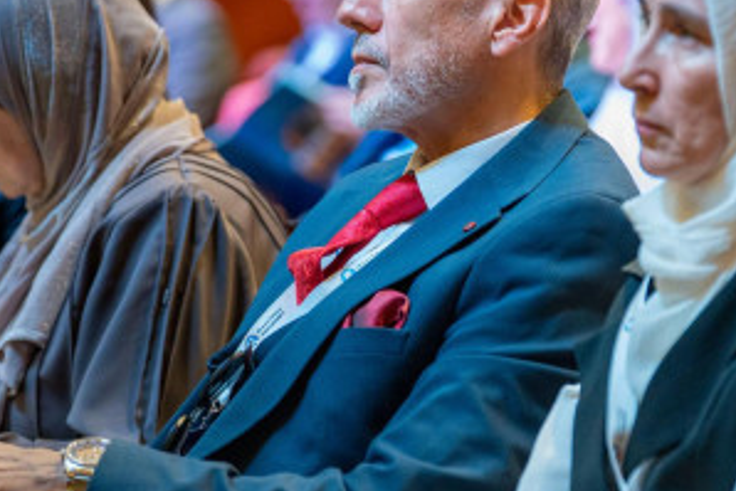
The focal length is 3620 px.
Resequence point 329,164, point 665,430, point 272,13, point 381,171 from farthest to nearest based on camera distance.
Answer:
point 272,13, point 329,164, point 381,171, point 665,430

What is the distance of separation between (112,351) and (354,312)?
84 cm

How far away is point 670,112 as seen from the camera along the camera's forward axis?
4.46 meters

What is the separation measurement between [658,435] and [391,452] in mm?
845

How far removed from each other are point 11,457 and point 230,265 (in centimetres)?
95

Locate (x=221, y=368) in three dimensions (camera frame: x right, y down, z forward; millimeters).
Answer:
(-239, 201, 5895)

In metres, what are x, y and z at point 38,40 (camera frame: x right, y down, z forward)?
(-0.62, -0.38, 6.78)

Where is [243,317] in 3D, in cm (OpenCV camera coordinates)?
(-23, 13, 654)

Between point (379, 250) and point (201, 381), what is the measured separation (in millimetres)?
527

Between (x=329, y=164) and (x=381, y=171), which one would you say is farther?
(x=329, y=164)

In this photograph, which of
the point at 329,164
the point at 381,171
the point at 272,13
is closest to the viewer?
the point at 381,171

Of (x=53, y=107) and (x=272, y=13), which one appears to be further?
(x=272, y=13)

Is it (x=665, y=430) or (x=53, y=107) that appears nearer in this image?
(x=665, y=430)

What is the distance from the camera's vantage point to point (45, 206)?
698cm

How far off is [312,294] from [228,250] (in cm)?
63

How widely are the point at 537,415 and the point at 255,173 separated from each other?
18.8ft

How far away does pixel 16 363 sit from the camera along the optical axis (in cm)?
650

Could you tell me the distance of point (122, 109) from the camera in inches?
271

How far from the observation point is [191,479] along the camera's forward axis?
521 cm

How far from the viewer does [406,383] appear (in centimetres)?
537

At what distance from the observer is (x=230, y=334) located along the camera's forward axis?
6.56 metres

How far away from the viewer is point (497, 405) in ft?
16.6

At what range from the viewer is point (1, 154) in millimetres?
6952
